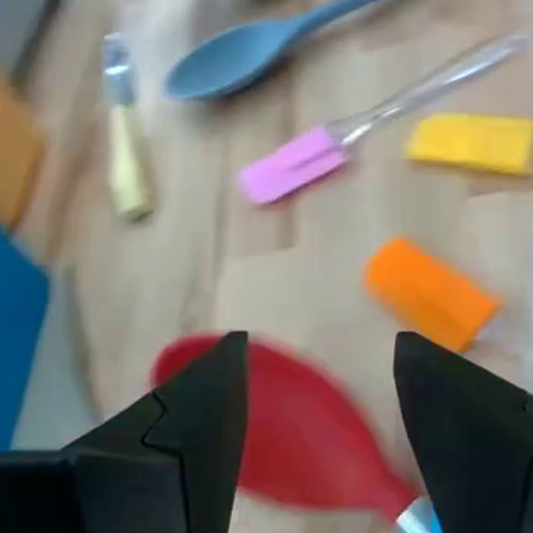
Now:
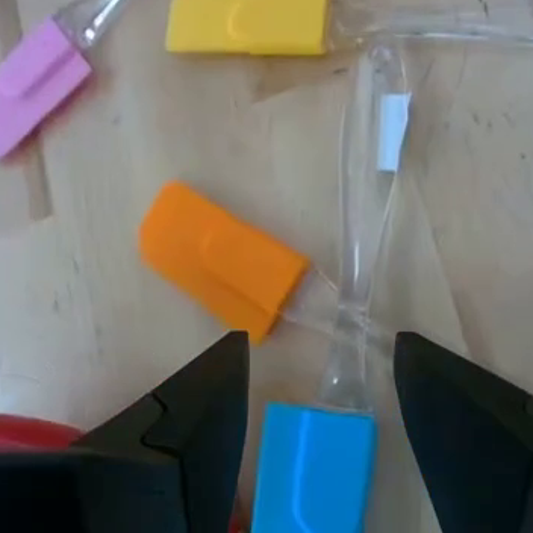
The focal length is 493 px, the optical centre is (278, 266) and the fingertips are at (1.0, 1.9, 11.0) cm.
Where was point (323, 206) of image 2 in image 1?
[514, 270]
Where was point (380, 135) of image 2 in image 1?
out of view
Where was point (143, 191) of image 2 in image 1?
[372, 241]
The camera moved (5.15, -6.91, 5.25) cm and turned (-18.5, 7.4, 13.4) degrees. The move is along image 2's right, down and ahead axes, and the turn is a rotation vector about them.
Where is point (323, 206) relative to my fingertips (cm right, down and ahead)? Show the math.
Same point in image 1: (514, 270)
Lens distortion: small
With the camera's turn undone = (514, 270) rotated by (18.5, -7.4, -13.4) degrees = (429, 61)
Disparity in y = 61 - 206 = -145 px
Pixels from centre = 61 - 266 = -205 px
Depth = (focal length * move down - pixels from centre * move ahead) / disparity = (493 * (-6.91) - (-205) * 5.25) / (-145) = (-3406.63 - (-1076.25)) / (-145) = -2330.38 / (-145) = 16.1 cm
Right of the camera = (x - centre x) * depth / focal length = (323 - 278) * 16.1 / 493 = 1.5 cm
Down from the camera = (y - centre y) * depth / focal length = (206 - 266) * 16.1 / 493 = -2.0 cm
From the fingertips = (right, down, depth) - fingertips = (1.5, -2.0, 16.1) - (1.0, 1.9, 11.0) = (0.5, -3.9, 5.1) cm
Between the fingers? no
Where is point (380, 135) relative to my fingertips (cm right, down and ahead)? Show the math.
Same point in image 1: out of view, so can't triangulate
Estimated depth: about 15.6 cm
Right of the camera = (x - centre x) * depth / focal length = (380 - 278) * 15.6 / 493 = 3.2 cm
Down from the camera = (y - centre y) * depth / focal length = (135 - 266) * 15.6 / 493 = -4.1 cm
From the fingertips = (right, down, depth) - fingertips = (3.2, -4.1, 15.6) - (1.0, 1.9, 11.0) = (2.2, -6.0, 4.6) cm
Between the fingers? no
